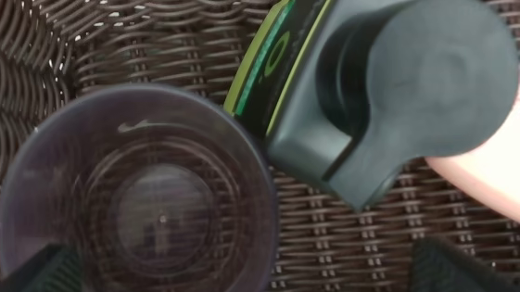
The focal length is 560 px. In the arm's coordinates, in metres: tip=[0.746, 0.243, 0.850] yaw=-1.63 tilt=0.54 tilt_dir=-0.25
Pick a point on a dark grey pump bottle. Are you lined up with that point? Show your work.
Dark grey pump bottle: at (372, 73)
Going straight down, the gripper lands at: (207, 228)
Error right in the image ≈ 0.022 m
Error up in the image ≈ 0.036 m
Image right, in the arm's axes = (cos(yaw), sin(yaw)) = (cos(-1.63), sin(-1.63)) = (-0.059, -0.998)
Image up, in the arm's axes = (-sin(yaw), cos(yaw)) = (0.998, -0.059)
Move = error right × image right + error up × image up = 0.022 × (-0.059, -0.998) + 0.036 × (0.998, -0.059) = (0.035, -0.024) m
Goal = tip + move = (0.746, 0.243) + (0.035, -0.024) = (0.781, 0.219) m
Distance to move = √(0.035² + (-0.024)²) = 0.042 m
Lined up (within 0.02 m)? 0.042 ≥ 0.02, so no
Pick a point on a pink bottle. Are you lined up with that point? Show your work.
Pink bottle: at (483, 179)
Going straight down, the gripper lands at: (207, 228)
Error right in the image ≈ 0.097 m
Error up in the image ≈ 0.018 m
Image right, in the arm's axes = (cos(yaw), sin(yaw)) = (cos(-1.63), sin(-1.63)) = (-0.059, -0.998)
Image up, in the arm's axes = (-sin(yaw), cos(yaw)) = (0.998, -0.059)
Move = error right × image right + error up × image up = 0.097 × (-0.059, -0.998) + 0.018 × (0.998, -0.059) = (0.012, -0.098) m
Goal = tip + move = (0.746, 0.243) + (0.012, -0.098) = (0.758, 0.145) m
Distance to move = √(0.012² + (-0.098)²) = 0.099 m
Lined up (within 0.02 m)? 0.099 ≥ 0.02, so no
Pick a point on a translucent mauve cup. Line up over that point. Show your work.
Translucent mauve cup: at (135, 212)
Going straight down, the gripper lands at: (207, 228)
Error right in the image ≈ -0.028 m
Error up in the image ≈ 0.006 m
Image right, in the arm's axes = (cos(yaw), sin(yaw)) = (cos(-1.63), sin(-1.63)) = (-0.059, -0.998)
Image up, in the arm's axes = (-sin(yaw), cos(yaw)) = (0.998, -0.059)
Move = error right × image right + error up × image up = -0.028 × (-0.059, -0.998) + 0.006 × (0.998, -0.059) = (0.008, 0.028) m
Goal = tip + move = (0.746, 0.243) + (0.008, 0.028) = (0.754, 0.271) m
Distance to move = √(0.008² + 0.028²) = 0.029 m
Already lined up (within 0.02 m)? 0.029 ≥ 0.02, so no
